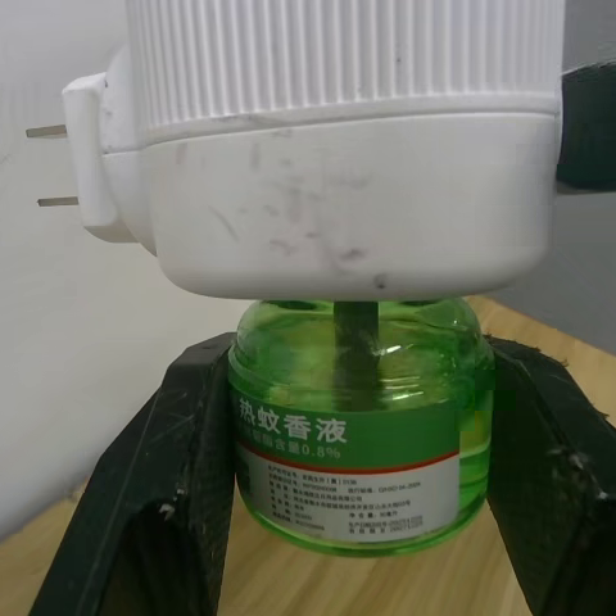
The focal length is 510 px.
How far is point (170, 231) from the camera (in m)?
0.06
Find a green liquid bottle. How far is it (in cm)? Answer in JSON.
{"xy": [362, 444], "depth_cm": 6.6}
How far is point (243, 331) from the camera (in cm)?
7.6
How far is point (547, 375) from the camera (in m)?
0.07
